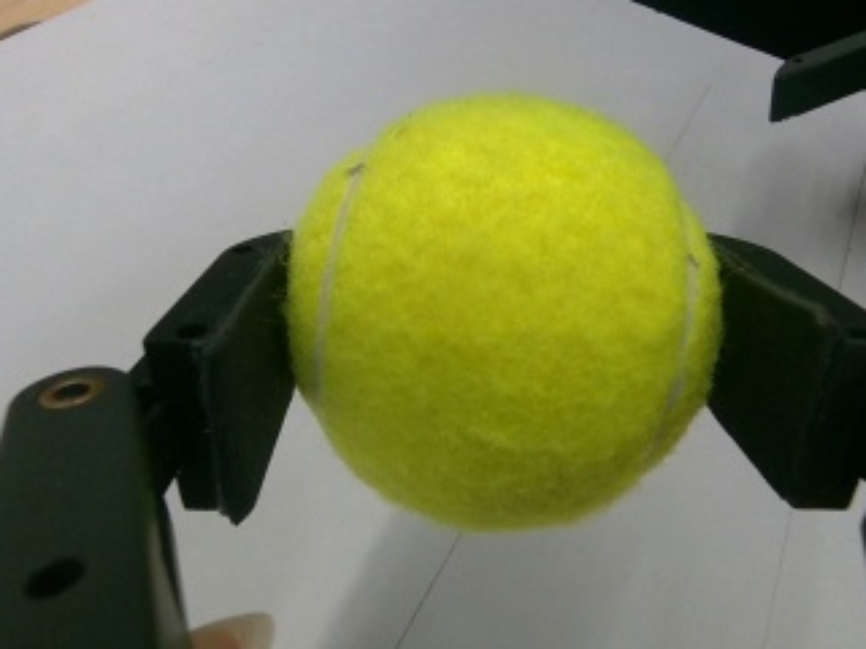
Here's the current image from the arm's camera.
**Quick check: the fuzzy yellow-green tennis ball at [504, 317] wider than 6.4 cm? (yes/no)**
no

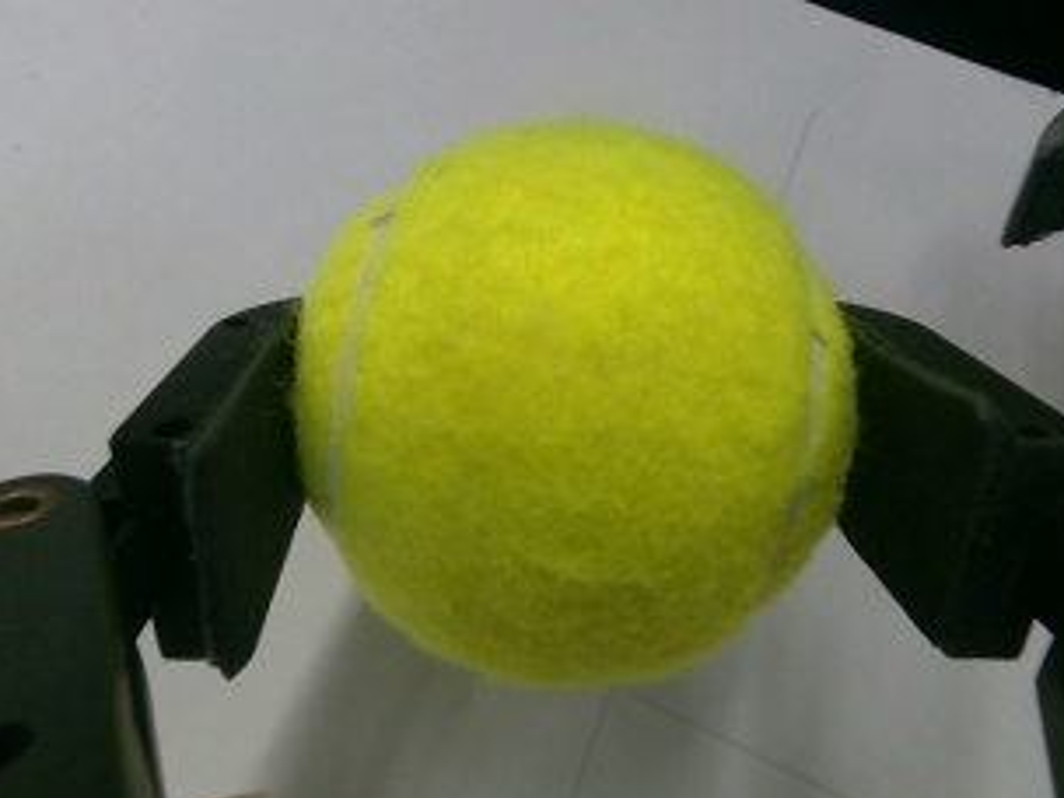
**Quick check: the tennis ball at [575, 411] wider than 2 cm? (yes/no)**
yes

